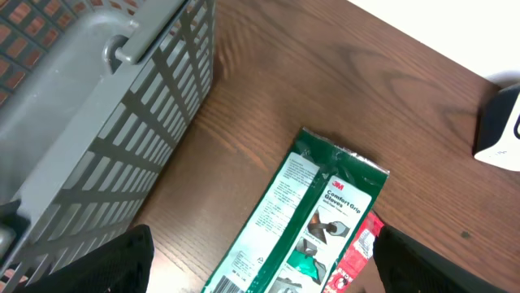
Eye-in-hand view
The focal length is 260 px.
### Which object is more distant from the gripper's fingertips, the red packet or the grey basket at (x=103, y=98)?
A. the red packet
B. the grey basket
A.

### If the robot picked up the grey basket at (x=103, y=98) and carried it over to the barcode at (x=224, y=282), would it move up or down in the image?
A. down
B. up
A.

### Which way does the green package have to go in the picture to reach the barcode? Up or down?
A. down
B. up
A.

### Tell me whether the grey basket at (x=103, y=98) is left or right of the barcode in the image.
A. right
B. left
B.

